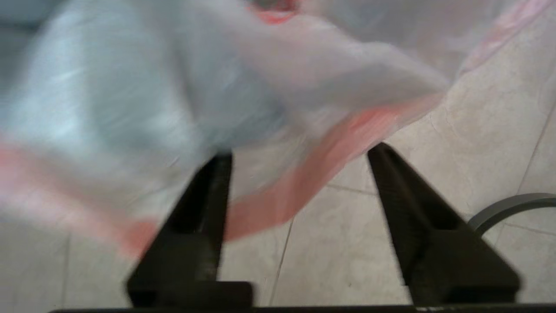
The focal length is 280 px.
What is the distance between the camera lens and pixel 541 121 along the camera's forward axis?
355 millimetres

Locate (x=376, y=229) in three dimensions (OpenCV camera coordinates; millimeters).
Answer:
(139, 100, 392)

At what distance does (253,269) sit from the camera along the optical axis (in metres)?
0.403

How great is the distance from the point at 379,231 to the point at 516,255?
0.685 ft

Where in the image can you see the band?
(304, 191)

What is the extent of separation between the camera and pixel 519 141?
0.362m

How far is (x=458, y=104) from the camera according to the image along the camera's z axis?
350mm

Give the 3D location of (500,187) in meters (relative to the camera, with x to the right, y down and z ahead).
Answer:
(0.308, 0.039, 0.379)

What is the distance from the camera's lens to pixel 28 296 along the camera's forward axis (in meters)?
0.409

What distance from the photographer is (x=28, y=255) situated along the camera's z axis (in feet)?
1.300

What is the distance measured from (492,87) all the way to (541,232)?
229 millimetres

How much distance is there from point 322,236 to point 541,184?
0.310 meters

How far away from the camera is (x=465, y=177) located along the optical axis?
0.375 meters

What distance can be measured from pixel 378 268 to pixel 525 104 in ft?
0.960

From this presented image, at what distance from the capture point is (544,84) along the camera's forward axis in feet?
1.124
